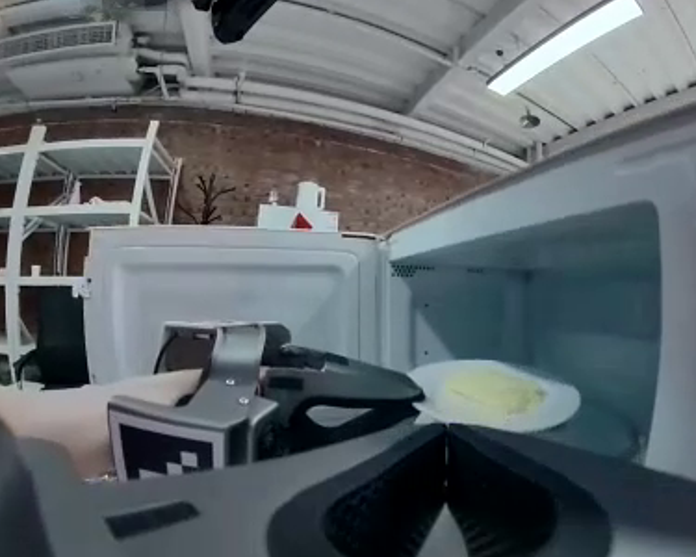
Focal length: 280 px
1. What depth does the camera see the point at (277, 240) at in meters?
Maybe 0.30 m.
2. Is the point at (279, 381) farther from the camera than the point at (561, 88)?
No.
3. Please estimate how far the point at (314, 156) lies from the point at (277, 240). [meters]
Roughly 2.47 m in a straight line.
